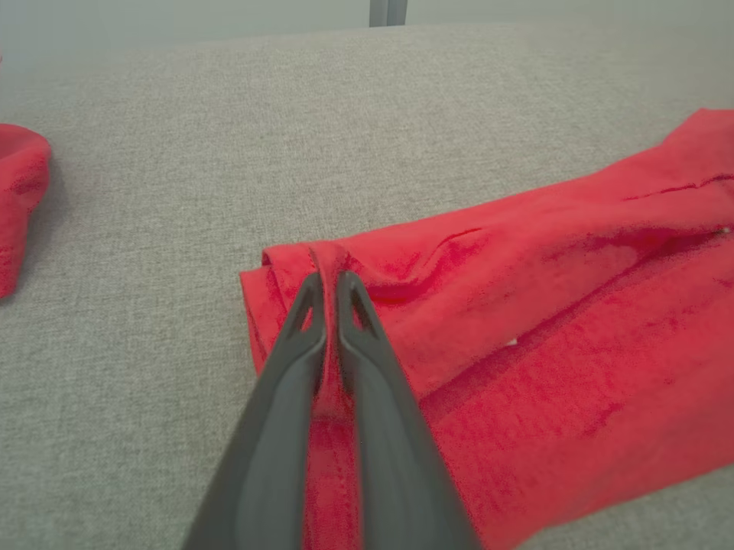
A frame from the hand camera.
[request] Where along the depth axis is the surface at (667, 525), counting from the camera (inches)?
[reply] 4.7 in.
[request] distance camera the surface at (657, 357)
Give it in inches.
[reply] 5.5 in.
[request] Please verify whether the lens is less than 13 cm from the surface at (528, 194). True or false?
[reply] False.
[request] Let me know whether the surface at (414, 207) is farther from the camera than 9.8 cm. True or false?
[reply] True.
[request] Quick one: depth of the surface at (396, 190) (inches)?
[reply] 7.2 in.
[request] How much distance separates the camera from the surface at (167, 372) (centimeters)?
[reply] 12.4 cm.
